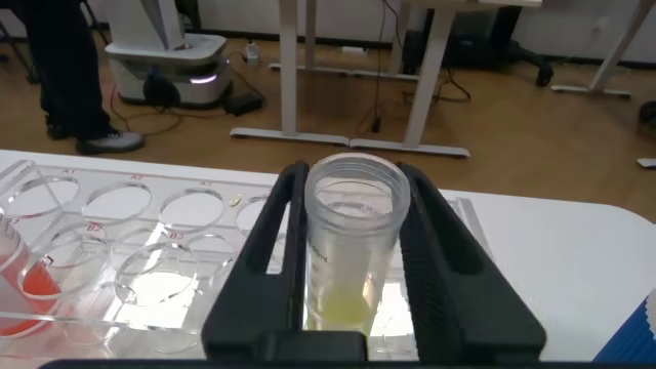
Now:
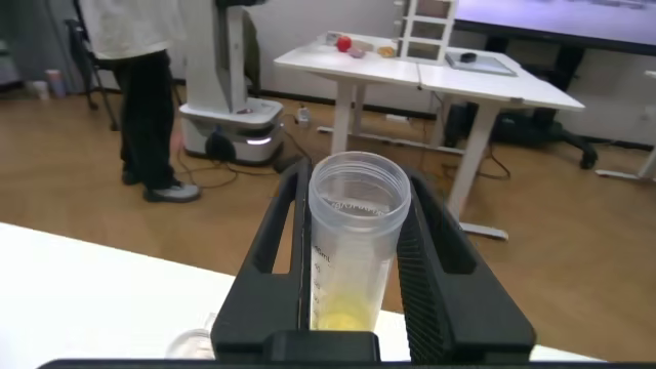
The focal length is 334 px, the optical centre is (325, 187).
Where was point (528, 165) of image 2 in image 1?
[487, 86]
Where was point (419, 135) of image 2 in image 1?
[375, 65]
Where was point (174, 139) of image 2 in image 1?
[105, 88]
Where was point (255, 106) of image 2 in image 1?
[194, 41]
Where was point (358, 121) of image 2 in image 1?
[311, 55]
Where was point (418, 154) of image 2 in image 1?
[376, 83]
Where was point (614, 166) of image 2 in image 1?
[568, 81]
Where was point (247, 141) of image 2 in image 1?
[190, 81]
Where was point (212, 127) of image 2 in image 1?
[147, 68]
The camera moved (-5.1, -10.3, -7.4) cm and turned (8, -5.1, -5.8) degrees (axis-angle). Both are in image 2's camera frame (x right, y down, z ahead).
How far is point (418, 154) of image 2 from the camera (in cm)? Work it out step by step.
Same point in image 1: (376, 83)
Lens distortion: small
Without the rotation = (376, 83) rotated by (-8, 5.1, 5.8) degrees = (413, 138)
Parallax in y = 138 - 154 = -16 px
Pixels from centre = 138 - 187 = -49 px
Depth = (focal length * move down - pixels from centre * move ahead) / parallax = (334 * (-10.3) - (-49) * (-7.4)) / (-16) = (-3440.2 - 362.6) / (-16) = -3802.8 / (-16) = 237.7 cm
